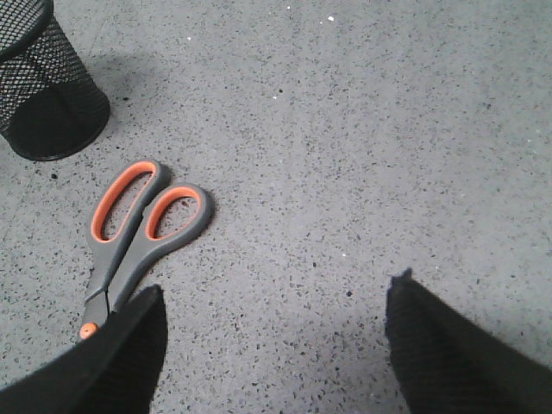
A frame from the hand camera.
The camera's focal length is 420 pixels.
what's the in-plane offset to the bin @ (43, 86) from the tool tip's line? 15.3 cm to the left and 4.1 cm up in the gripper's frame.
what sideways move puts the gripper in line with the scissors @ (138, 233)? About 8.9 cm to the left.
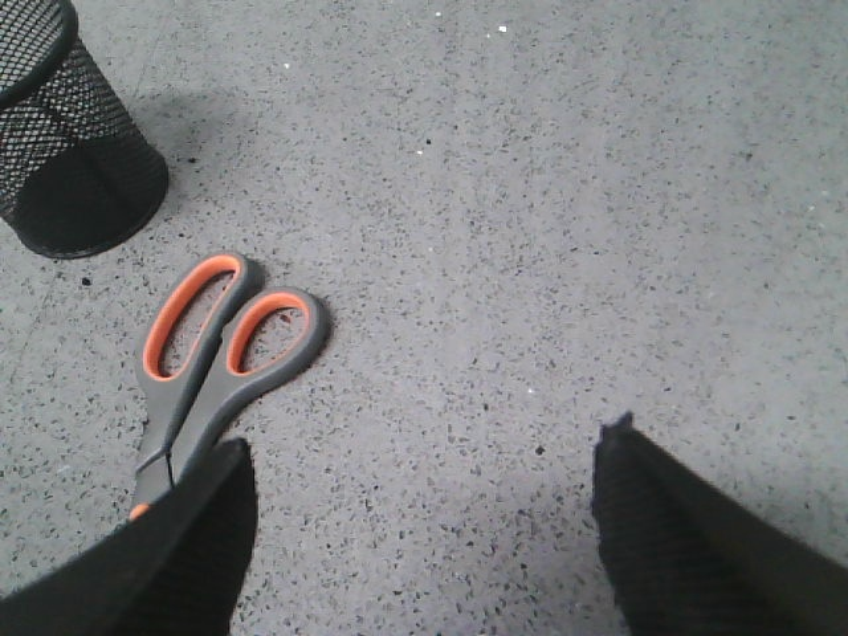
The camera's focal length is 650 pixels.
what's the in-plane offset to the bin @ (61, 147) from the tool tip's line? 15.6 cm to the left and 3.5 cm up in the gripper's frame.
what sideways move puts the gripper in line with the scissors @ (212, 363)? About 9.1 cm to the left.
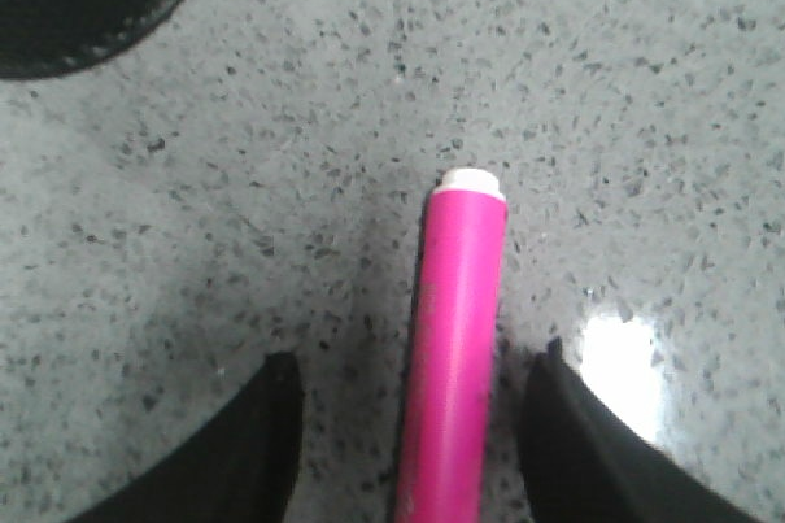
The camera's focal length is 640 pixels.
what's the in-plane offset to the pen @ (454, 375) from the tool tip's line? 0.8 cm to the right and 0.2 cm up in the gripper's frame.
